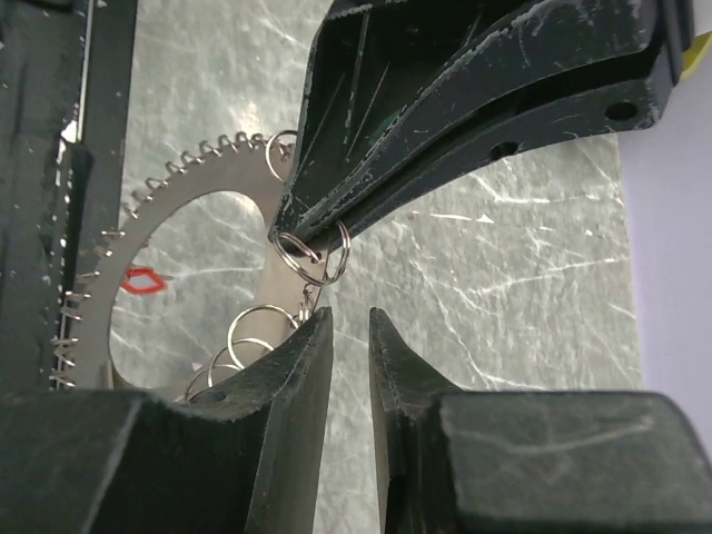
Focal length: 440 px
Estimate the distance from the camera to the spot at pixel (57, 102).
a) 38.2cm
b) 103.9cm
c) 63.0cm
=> a
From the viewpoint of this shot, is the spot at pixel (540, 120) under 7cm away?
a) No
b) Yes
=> a
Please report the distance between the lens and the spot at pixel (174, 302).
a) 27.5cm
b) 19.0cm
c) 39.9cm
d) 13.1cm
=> c
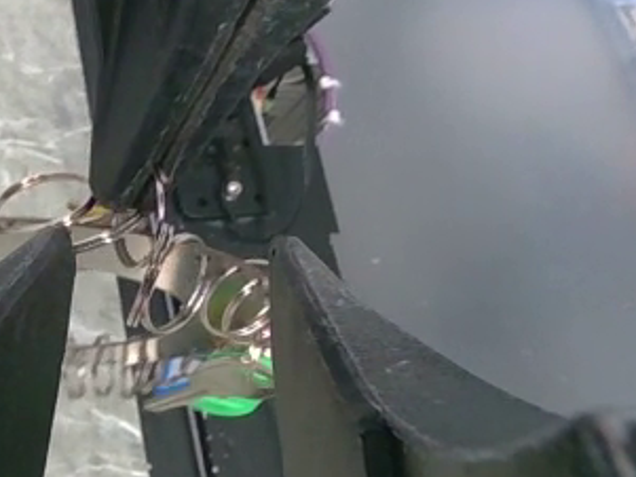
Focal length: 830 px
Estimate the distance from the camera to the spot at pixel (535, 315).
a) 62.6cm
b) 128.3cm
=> a
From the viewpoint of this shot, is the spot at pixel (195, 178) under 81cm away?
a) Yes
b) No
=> a
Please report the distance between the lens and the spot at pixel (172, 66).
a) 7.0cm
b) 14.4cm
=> b
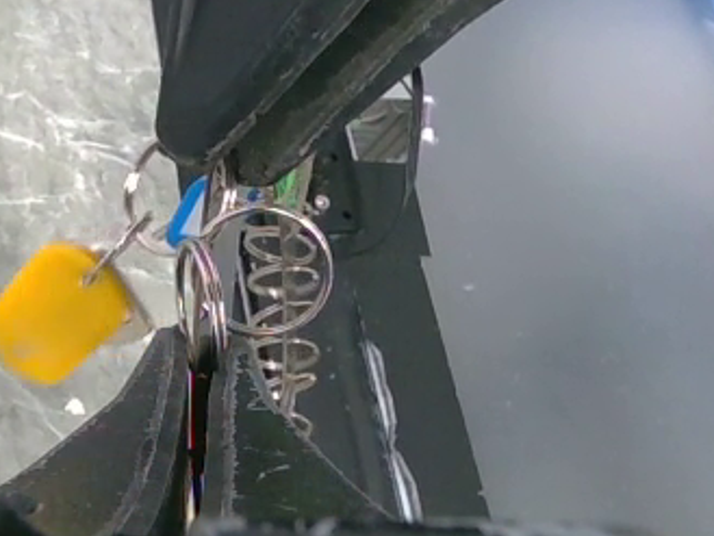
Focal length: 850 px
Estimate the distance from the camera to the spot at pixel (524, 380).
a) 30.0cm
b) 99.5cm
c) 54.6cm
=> c
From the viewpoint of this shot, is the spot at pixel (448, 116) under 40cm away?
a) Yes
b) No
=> b
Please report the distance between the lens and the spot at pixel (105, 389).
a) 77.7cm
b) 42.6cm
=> b
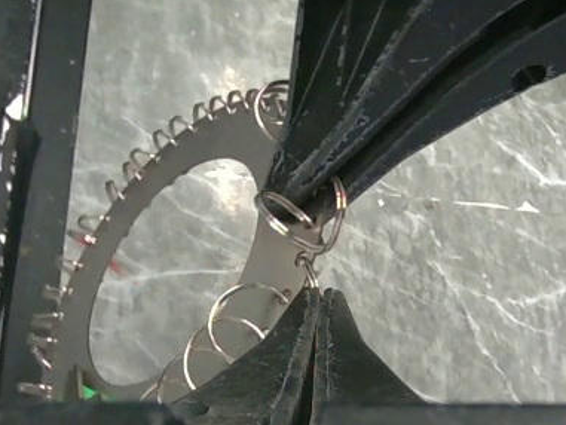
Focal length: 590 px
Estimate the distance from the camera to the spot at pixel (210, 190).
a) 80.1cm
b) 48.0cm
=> b
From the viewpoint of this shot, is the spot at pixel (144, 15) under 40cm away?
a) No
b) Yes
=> a
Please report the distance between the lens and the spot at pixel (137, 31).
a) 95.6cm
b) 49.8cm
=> b
